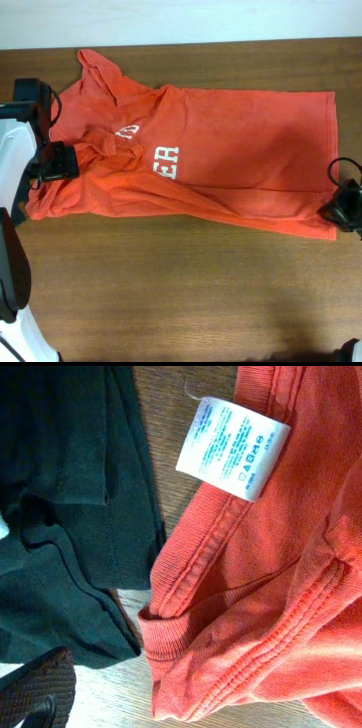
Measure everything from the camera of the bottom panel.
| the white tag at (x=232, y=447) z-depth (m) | 0.130 |
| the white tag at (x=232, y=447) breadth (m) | 0.036 |
